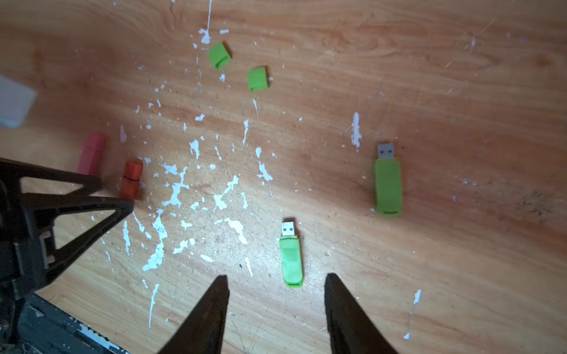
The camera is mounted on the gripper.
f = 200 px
To get to the small green cover near x=219, y=57, must the green usb drive near x=387, y=165 move right or left in the picture?
(A) left
(B) right
-> (A)
in the photo, does the small green cover near x=219, y=57 have to go down or up to get to the green usb drive near x=387, y=165?
(A) down
(B) up
-> (A)
